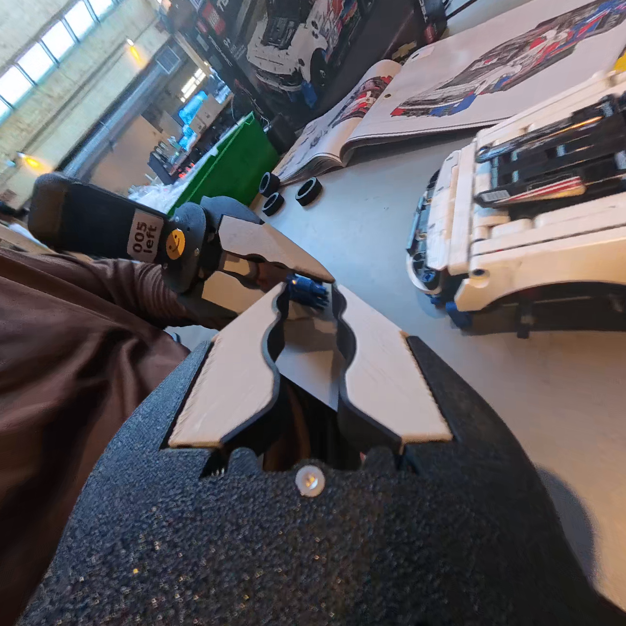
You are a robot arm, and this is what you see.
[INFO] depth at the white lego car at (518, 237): 11.3 cm
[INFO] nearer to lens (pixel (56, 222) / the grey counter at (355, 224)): pixel (56, 222)
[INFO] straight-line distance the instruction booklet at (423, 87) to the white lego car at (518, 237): 32.3 cm
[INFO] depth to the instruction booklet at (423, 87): 32.0 cm
